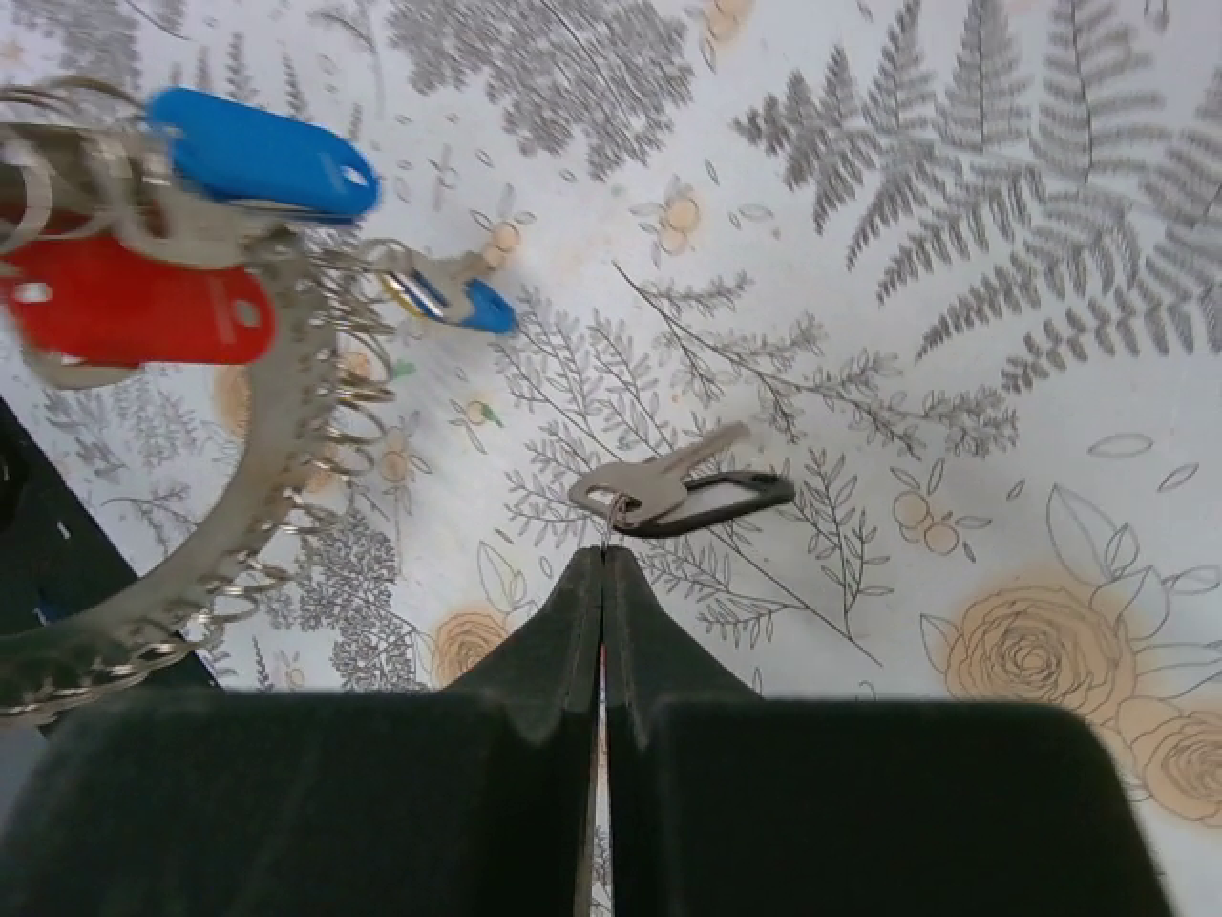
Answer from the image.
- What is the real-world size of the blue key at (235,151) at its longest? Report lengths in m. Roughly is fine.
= 0.04
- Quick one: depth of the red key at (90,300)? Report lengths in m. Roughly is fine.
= 0.12
